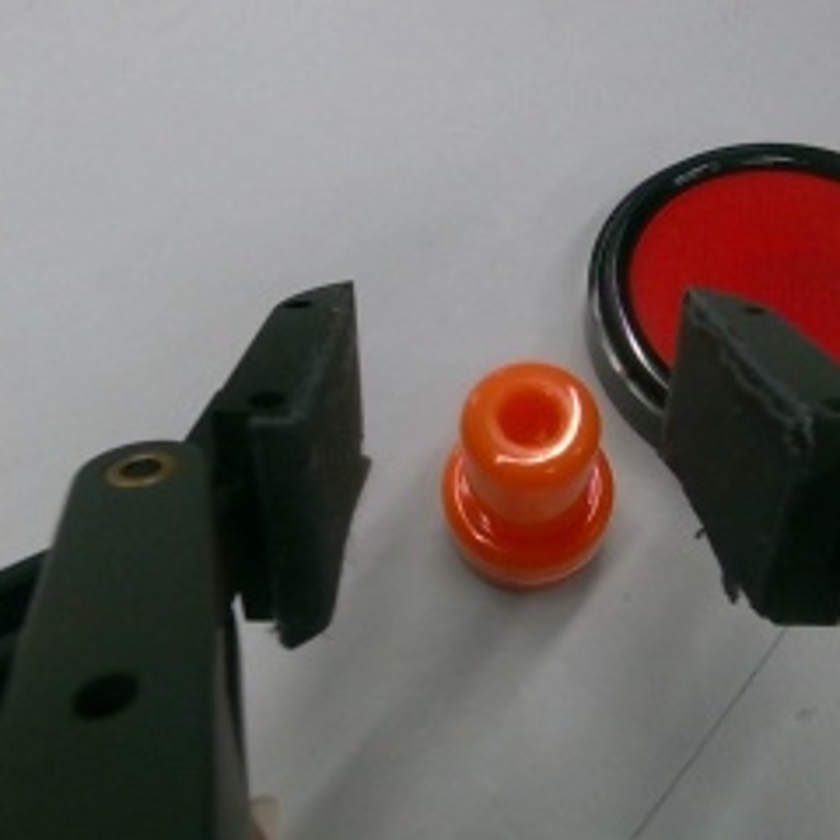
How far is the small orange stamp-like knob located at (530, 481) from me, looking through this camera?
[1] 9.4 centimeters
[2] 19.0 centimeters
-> [1] 9.4 centimeters
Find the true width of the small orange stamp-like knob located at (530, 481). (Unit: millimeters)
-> 25 millimeters
